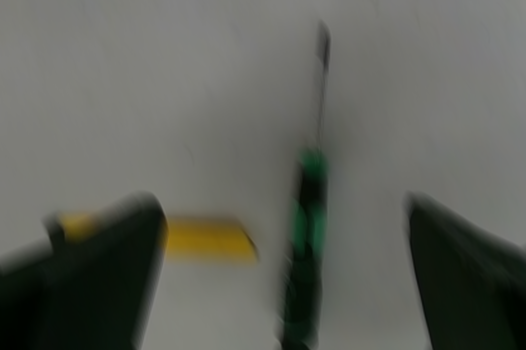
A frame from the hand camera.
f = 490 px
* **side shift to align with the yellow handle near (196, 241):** Left: 3.9 cm.
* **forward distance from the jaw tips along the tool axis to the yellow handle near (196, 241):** 2.6 cm.
